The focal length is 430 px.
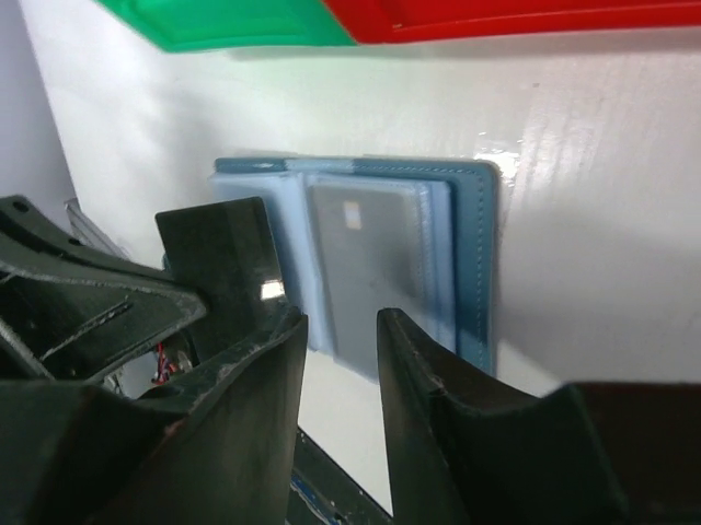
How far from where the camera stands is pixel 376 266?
0.166m

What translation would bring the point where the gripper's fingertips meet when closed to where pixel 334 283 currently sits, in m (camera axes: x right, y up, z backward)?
(-0.003, 0.008, -0.040)

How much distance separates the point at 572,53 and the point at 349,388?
181mm

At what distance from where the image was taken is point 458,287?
0.481 ft

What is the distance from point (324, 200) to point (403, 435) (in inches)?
4.07

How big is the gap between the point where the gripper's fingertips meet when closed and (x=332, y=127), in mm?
75

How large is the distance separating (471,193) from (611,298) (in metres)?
0.049

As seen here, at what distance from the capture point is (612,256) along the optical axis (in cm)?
11.2

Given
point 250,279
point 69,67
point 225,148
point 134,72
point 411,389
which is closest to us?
point 411,389

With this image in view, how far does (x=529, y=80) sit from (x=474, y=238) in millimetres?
48

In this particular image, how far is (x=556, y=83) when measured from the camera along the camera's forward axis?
10.8 centimetres

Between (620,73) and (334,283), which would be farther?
(334,283)

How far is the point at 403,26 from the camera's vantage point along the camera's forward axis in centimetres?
9.7

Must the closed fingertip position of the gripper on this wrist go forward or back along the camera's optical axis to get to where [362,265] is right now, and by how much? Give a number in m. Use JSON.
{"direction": "forward", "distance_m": 0.022}

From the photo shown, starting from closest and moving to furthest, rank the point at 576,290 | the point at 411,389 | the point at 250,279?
the point at 411,389 → the point at 576,290 → the point at 250,279

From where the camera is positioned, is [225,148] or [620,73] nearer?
[620,73]

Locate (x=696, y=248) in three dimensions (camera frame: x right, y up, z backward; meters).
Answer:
(0.080, 0.002, -0.098)

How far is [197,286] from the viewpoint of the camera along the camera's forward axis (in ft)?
0.693

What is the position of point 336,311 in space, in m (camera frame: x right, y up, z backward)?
(-0.005, -0.023, -0.195)

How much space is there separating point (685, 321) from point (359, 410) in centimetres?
16.0

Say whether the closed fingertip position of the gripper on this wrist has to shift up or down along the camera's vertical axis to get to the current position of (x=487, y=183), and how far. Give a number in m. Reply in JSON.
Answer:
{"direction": "up", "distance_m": 0.041}

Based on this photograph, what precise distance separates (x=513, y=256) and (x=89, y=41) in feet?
1.233

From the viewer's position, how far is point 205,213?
7.85 inches

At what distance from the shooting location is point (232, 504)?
0.235 ft

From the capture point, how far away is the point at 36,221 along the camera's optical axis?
220 mm

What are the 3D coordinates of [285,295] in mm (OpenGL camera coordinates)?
(-31, -18, -217)

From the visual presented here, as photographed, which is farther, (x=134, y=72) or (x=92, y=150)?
(x=92, y=150)
